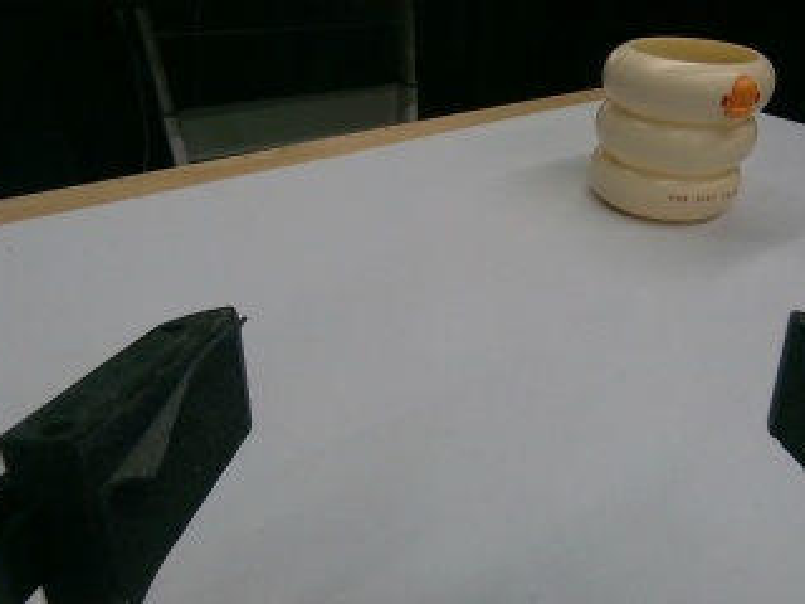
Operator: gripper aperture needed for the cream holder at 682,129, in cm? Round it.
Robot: 10cm.
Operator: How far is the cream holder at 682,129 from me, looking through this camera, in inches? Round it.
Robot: 13in.
